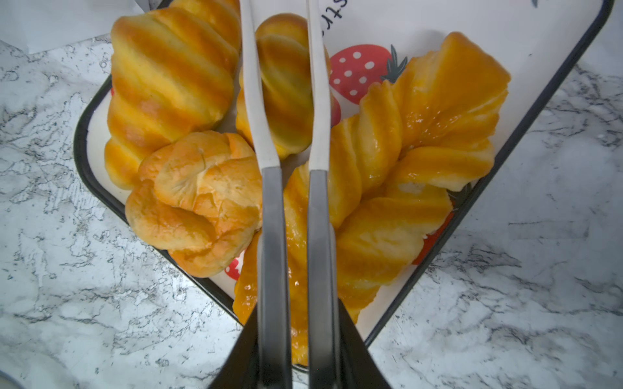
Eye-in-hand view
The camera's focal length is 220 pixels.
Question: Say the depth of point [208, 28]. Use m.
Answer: 0.143 metres

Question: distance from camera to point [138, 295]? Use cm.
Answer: 17.9 centimetres

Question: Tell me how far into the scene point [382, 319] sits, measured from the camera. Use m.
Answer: 0.153 metres

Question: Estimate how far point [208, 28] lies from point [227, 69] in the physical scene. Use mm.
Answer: 25 millimetres

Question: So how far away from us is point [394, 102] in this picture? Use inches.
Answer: 5.2 inches

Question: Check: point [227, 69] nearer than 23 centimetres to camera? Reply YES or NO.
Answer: YES

